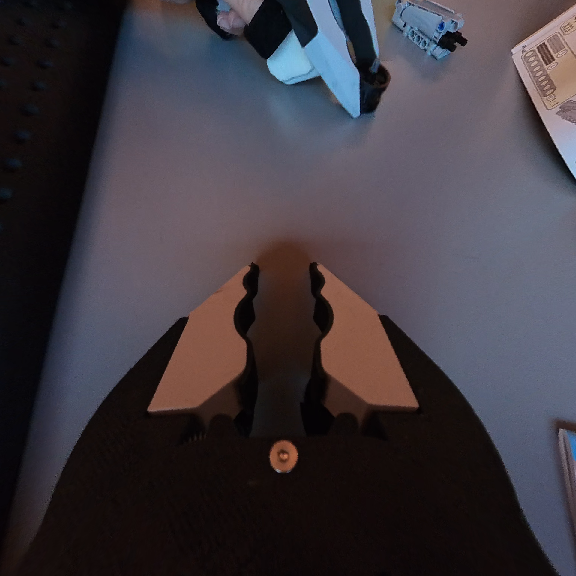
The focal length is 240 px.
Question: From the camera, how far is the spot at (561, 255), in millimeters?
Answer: about 177 millimeters

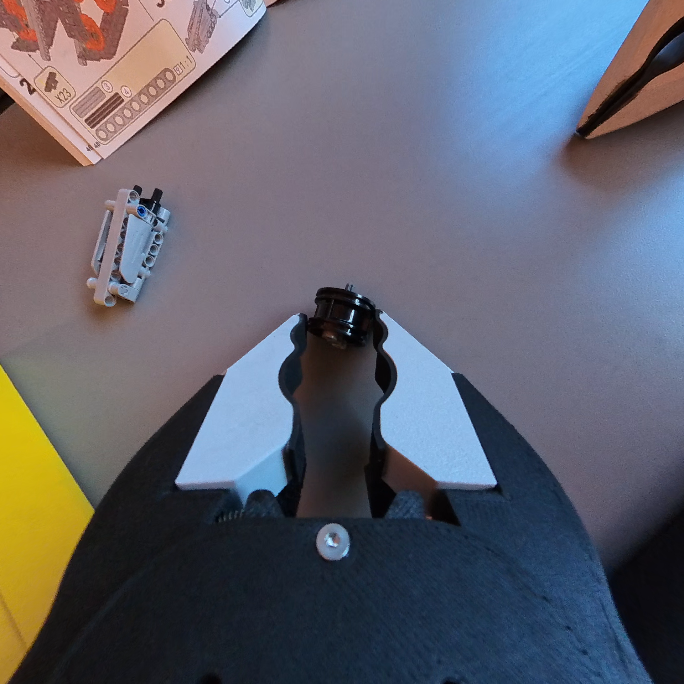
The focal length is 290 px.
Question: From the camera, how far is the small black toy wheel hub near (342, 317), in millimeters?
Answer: about 129 millimeters

